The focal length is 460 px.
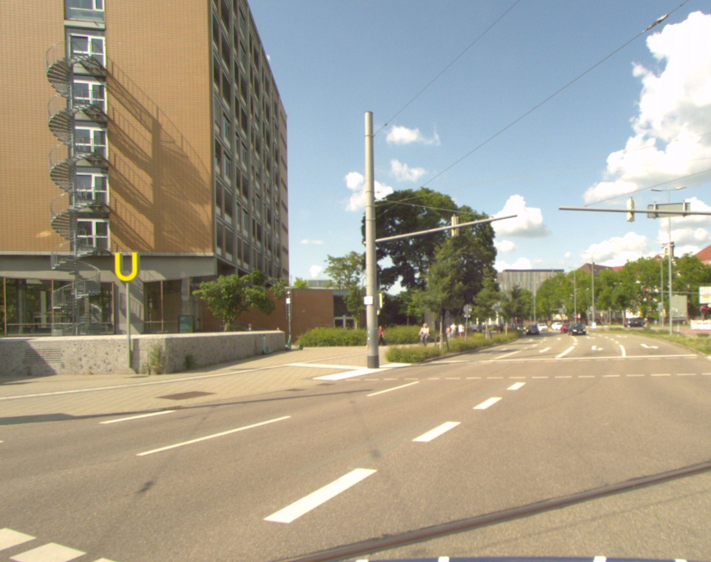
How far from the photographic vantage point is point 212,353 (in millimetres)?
21710

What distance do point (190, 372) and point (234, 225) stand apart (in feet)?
102

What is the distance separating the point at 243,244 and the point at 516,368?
39.5 meters

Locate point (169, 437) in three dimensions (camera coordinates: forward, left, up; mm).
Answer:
(8605, 3110, -2760)

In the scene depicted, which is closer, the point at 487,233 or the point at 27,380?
the point at 27,380

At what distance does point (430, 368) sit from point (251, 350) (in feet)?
35.3

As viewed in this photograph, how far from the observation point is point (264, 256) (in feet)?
204

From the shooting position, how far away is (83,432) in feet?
31.7

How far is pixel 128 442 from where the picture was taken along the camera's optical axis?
8403 mm

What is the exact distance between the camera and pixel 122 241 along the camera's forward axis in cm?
4131

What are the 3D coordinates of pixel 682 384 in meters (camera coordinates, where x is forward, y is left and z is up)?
(10.55, -8.59, -2.67)

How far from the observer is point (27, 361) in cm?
1903

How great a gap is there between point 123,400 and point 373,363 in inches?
359

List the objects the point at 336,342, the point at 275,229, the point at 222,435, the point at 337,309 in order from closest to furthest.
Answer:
the point at 222,435 → the point at 336,342 → the point at 337,309 → the point at 275,229

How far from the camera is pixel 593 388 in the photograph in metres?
11.1

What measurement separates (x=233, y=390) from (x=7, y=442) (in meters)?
6.22

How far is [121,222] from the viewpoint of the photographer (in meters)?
41.5

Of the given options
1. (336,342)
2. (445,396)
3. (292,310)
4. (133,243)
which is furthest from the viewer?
(292,310)

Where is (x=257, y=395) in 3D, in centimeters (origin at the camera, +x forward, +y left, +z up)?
(1395, 269, -336)

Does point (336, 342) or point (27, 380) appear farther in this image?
point (336, 342)

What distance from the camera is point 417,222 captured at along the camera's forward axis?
197 ft

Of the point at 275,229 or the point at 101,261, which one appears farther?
the point at 275,229

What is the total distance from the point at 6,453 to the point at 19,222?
39.2 m
